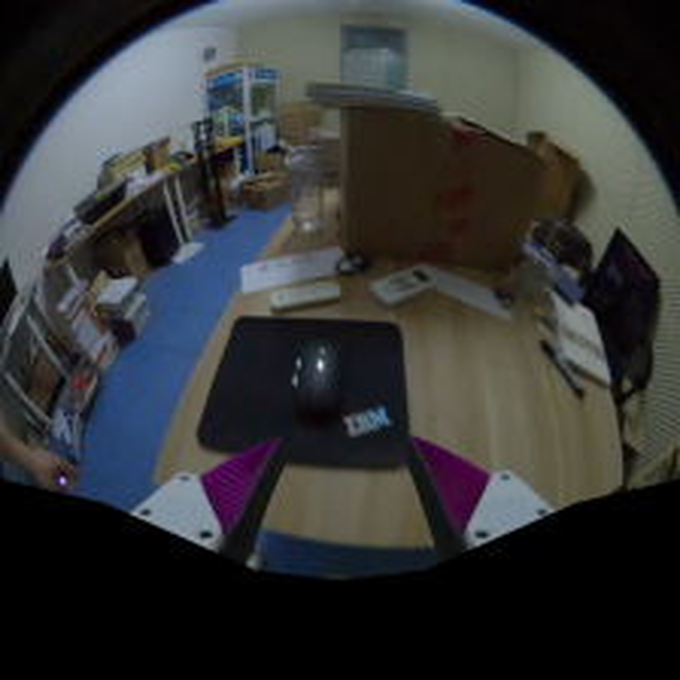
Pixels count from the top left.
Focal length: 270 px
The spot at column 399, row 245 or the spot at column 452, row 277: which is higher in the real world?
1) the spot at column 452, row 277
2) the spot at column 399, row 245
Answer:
2)
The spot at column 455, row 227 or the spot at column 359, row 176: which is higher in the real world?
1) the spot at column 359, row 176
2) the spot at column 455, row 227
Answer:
1)
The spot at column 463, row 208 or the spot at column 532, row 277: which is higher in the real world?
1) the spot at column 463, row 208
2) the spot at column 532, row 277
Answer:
1)
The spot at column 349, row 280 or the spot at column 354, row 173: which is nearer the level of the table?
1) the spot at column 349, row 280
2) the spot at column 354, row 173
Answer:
1)
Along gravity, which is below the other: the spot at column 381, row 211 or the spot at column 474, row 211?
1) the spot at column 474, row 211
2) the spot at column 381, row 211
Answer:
2)
